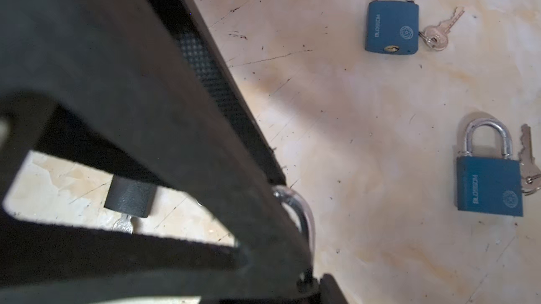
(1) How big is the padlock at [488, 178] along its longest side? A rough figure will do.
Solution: 0.06 metres
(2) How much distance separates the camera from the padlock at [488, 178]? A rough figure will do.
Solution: 0.18 metres
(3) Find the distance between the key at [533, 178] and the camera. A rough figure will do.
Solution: 0.19 metres
